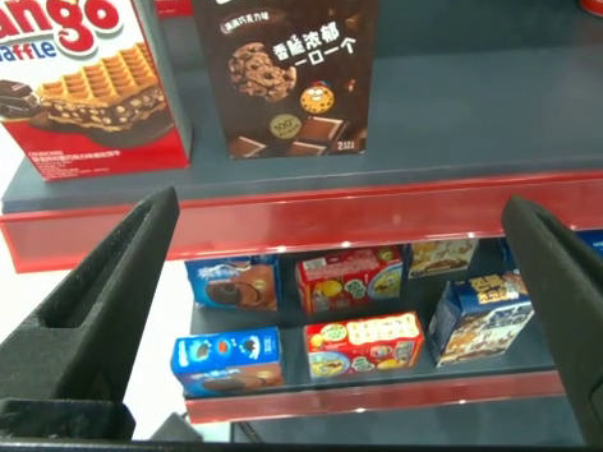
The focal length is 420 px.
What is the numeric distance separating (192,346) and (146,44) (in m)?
0.37

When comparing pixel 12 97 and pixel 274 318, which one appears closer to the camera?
pixel 12 97

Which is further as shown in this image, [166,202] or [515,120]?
[515,120]

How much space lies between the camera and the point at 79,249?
0.25m

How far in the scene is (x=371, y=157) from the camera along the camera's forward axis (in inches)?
9.68

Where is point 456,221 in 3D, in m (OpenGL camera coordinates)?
(0.092, 0.003, -0.247)

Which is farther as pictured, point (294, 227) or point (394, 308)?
point (394, 308)

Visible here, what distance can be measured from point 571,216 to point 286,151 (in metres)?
0.17

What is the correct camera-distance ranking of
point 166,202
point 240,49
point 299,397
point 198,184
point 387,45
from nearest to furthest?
point 166,202
point 240,49
point 198,184
point 387,45
point 299,397

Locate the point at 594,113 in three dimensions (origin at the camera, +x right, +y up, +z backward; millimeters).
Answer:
(185, 71, -261)

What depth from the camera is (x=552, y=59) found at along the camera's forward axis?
29.9 centimetres

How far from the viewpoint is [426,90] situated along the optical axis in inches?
11.16

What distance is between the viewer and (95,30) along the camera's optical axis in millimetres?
186

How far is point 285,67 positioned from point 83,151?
0.12 meters

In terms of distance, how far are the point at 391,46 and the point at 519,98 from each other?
0.10 metres

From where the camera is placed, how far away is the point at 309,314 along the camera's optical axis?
582 millimetres

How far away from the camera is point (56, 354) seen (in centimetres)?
7.3

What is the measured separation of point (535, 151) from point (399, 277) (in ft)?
1.10

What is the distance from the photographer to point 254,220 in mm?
243

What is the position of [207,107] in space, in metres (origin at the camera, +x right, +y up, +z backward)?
(-0.064, 0.080, -0.285)

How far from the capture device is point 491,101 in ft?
0.89

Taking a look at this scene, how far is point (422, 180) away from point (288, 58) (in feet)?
0.34

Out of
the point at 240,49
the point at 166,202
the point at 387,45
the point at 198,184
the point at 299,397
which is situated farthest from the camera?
the point at 299,397
